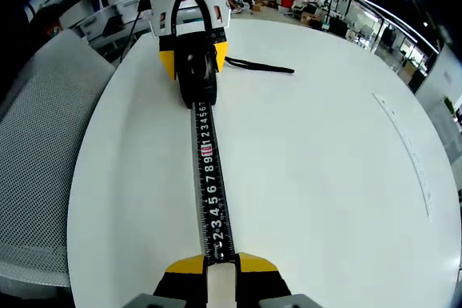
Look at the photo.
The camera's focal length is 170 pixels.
Q: teleop here, will the black tape measure at x=216, y=226 fit between the pads at 50 millimeters open?
A: yes
Q: In this picture, how far from the camera is the black tape measure at x=216, y=226 in millimeters? Number only.
A: 128
